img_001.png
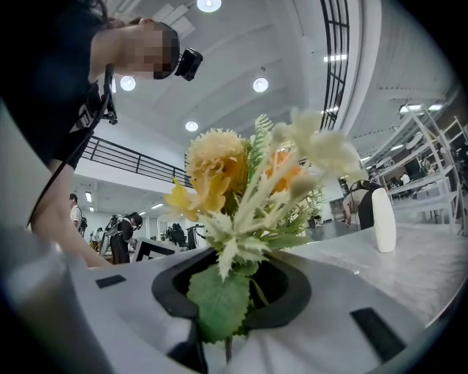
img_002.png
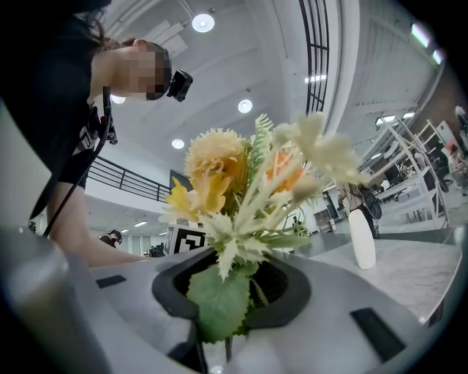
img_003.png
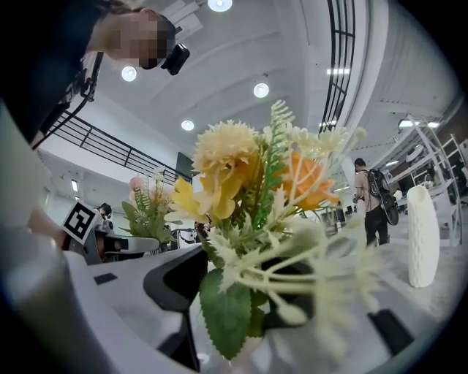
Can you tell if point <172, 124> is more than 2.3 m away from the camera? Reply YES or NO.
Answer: YES
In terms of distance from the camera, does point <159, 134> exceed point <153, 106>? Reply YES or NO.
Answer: YES
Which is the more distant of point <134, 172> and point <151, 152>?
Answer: point <151, 152>
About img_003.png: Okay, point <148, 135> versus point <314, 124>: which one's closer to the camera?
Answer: point <148, 135>
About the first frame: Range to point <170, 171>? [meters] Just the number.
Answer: 4.08
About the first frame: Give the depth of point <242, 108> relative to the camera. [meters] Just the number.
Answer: 4.38
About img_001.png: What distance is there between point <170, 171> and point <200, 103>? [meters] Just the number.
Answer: 3.05
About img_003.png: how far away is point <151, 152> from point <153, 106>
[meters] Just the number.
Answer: 1.91
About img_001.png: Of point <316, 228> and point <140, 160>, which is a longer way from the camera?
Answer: point <316, 228>
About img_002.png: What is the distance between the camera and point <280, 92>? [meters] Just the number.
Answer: 3.49
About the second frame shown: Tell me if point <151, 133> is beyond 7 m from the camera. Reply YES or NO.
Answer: NO
